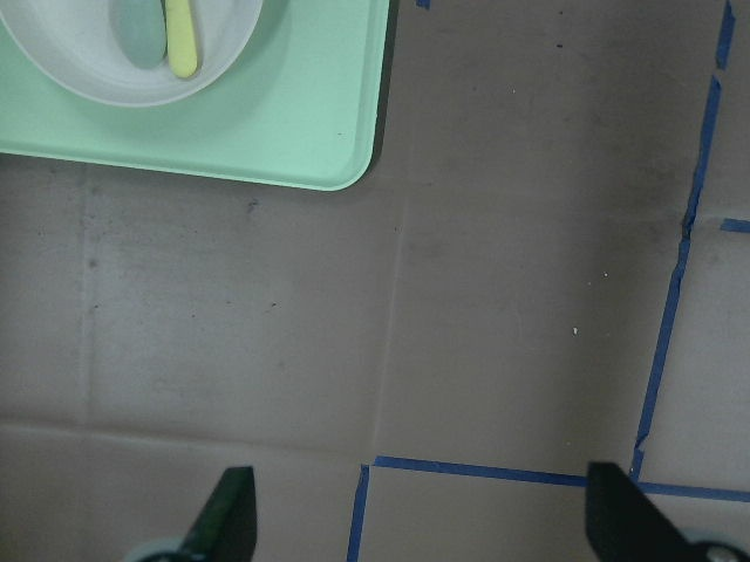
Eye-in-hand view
### to point at the plate @ (66, 35) how must the gripper move in left right and up down
Report lengths in cm. A rough figure will do.
25 cm left, 22 cm up

### How far does the hand have to reach forward to get level with the plate @ (66, 35) (cm)? A rough figure will do.
28 cm

